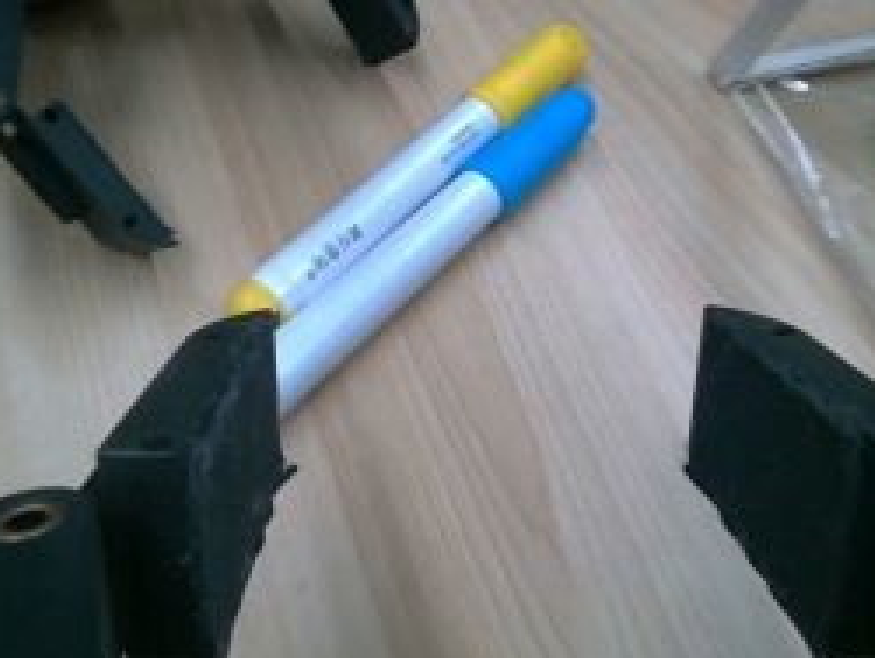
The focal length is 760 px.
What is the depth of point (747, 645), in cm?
15.1
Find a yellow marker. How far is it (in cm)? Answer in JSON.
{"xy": [533, 71], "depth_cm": 21.3}
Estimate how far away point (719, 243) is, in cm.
20.4
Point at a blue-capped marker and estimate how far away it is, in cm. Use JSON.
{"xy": [509, 169], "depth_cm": 19.3}
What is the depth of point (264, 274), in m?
0.172
